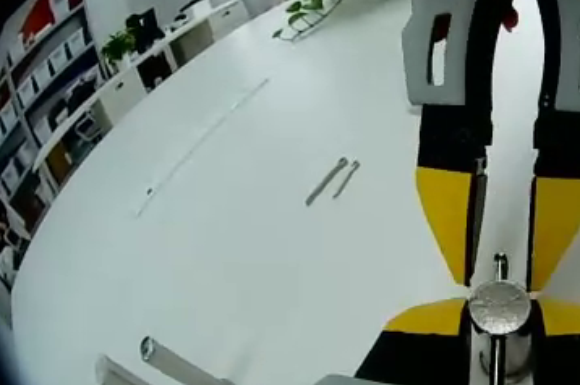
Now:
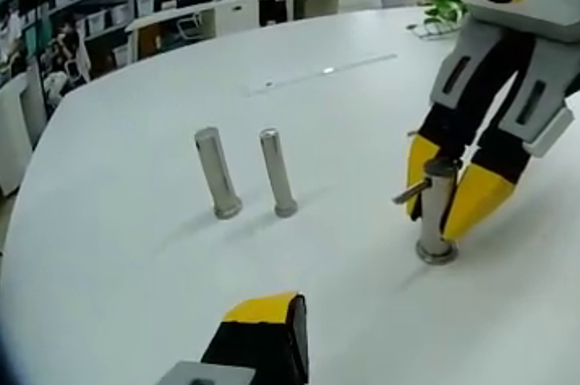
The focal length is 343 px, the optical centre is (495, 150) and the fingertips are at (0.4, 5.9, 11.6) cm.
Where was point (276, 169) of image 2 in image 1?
[178, 367]
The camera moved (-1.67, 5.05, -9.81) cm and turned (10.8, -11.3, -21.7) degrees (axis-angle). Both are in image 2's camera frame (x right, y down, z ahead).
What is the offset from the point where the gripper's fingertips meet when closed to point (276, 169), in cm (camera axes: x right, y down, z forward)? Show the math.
Match in image 1: (178, 367)
Lens distortion: too large to triangulate
Estimated depth ~ 19.6 cm
Right of the camera ~ -14.6 cm
Down from the camera ~ 1.3 cm
Offset = (right, down, depth) - fingertips = (-14.6, 1.3, 19.6) - (0.4, 5.9, 11.6) = (-15.0, -4.6, 8.0) cm
Would the fingertips close on that exact spot? no
